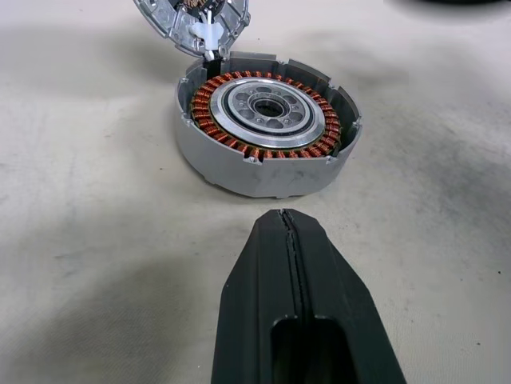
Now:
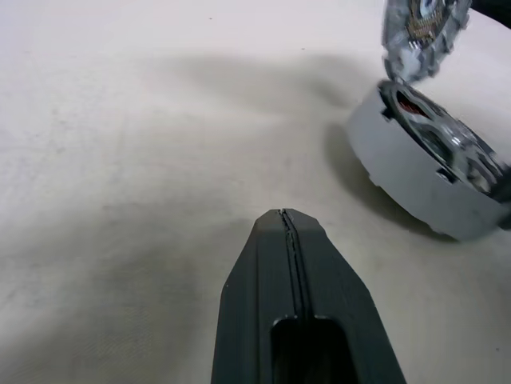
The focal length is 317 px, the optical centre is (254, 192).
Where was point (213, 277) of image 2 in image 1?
[183, 316]
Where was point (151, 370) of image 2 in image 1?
out of view
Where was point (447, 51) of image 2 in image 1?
moved
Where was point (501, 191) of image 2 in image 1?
moved
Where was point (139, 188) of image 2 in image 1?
[97, 227]
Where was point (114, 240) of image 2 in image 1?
[75, 291]
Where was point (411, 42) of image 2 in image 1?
moved
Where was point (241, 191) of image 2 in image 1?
[206, 213]
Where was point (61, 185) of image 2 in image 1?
[11, 236]
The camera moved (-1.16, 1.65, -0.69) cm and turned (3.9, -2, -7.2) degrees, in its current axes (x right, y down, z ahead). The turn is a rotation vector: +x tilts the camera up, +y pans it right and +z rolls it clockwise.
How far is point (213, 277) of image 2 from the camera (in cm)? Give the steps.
Match in image 1: (183, 316)
Lens distortion: small
Corrected for the turn = (183, 316) rotated by (-3.9, 2, 7.2) degrees = (176, 331)
Disparity in y = 331 - 277 = 54 px
Pixels from centre = 331 - 192 = 139 px
Depth = (focal length * move down - pixels from centre * move ahead) / disparity = (317 * 1.65 - 139 * (-0.69)) / 54 = (523.05 - (-95.91)) / 54 = 618.96 / 54 = 11.5 cm
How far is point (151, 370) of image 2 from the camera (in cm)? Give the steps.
Match in image 1: out of view, so can't triangulate
Depth by eye ~ 9.1 cm
